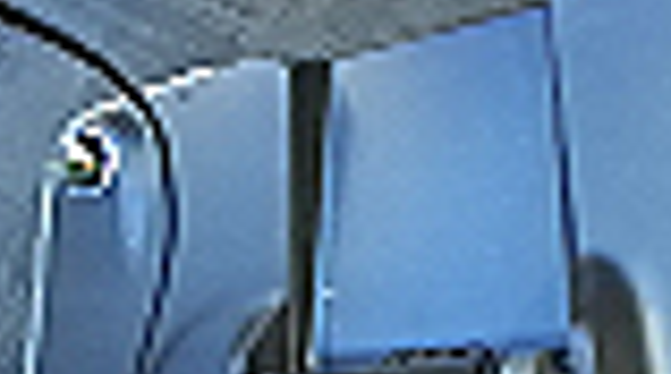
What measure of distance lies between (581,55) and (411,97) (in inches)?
5.06

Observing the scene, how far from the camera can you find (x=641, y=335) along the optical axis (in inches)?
14.25

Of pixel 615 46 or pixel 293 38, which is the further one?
pixel 293 38

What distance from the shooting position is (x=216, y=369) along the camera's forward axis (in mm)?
523

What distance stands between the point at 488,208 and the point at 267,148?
0.506ft

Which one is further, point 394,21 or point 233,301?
point 394,21

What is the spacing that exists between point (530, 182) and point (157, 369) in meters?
0.302

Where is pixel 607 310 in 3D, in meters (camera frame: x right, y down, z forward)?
(0.144, 0.065, 0.375)

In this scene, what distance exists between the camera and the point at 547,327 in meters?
0.407

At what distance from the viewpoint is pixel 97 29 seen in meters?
1.027

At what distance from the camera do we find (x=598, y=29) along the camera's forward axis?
43.3 cm

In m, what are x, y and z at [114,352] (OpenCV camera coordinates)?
(-0.163, 0.125, 0.574)

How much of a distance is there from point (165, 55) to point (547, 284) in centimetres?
67.4

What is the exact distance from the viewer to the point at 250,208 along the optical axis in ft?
1.683

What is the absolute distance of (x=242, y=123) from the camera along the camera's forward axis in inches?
20.61

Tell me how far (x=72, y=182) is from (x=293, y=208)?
0.658 ft

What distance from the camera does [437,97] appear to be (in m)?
0.511

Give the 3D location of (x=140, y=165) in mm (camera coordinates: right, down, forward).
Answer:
(-140, -14, 569)

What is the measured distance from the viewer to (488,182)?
464 mm

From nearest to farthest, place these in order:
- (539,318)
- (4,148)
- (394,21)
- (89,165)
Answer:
(539,318), (89,165), (394,21), (4,148)

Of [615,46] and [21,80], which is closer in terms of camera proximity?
[615,46]

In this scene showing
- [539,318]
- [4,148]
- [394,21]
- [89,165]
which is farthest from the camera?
[4,148]

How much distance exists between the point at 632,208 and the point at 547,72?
120 millimetres
